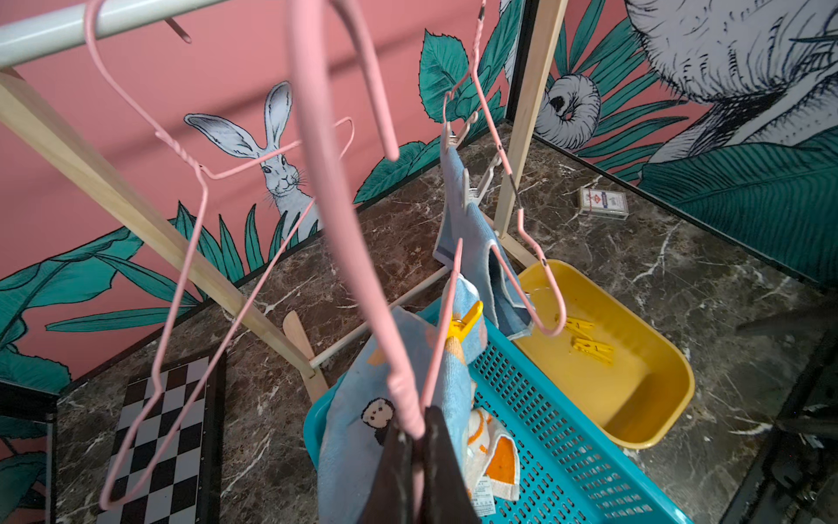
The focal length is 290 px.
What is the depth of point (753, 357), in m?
0.439
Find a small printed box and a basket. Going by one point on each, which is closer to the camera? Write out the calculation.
Small printed box: pixel (600, 202), depth ≈ 60.8 cm
Basket: pixel (583, 484), depth ≈ 34.7 cm
Comparison: 34.7 < 60.8
Closer to the camera: basket
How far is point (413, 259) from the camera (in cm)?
59.2
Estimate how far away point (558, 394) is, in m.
0.335
